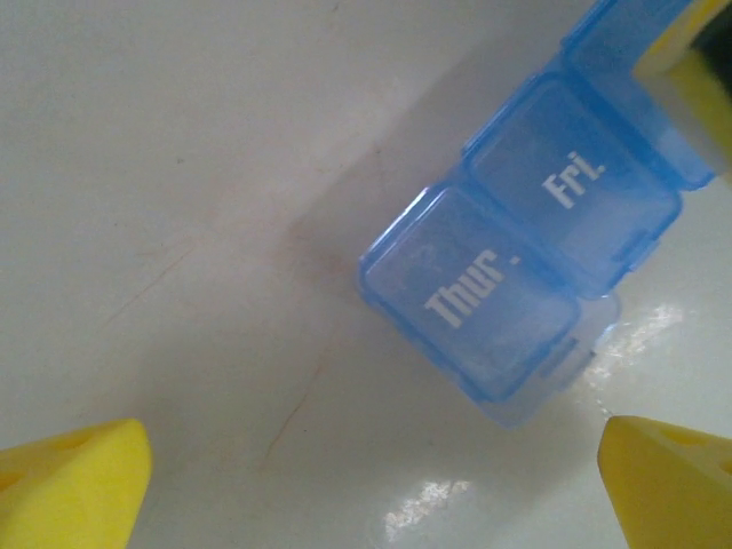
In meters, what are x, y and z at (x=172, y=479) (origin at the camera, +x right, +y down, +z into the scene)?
(-0.047, 0.050, 0.109)

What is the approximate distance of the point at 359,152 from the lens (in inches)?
4.18

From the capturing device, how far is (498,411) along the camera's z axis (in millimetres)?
111

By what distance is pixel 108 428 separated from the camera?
3.36 inches

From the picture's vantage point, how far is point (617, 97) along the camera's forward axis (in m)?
0.097

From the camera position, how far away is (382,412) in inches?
4.32

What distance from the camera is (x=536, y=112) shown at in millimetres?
97

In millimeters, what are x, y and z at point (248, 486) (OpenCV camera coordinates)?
(-29, 52, 109)

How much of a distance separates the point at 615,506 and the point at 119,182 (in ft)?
0.417

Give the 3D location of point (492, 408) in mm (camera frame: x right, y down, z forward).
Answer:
(31, 33, 111)

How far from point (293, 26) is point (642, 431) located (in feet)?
0.363

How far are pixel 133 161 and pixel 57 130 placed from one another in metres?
0.019

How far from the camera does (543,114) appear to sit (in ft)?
0.318

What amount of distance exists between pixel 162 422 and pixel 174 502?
0.020m

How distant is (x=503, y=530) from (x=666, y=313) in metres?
0.068

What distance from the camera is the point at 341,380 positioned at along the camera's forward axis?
0.109 metres

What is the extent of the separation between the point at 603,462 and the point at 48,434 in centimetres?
12.6

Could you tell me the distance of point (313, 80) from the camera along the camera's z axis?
10.5 centimetres
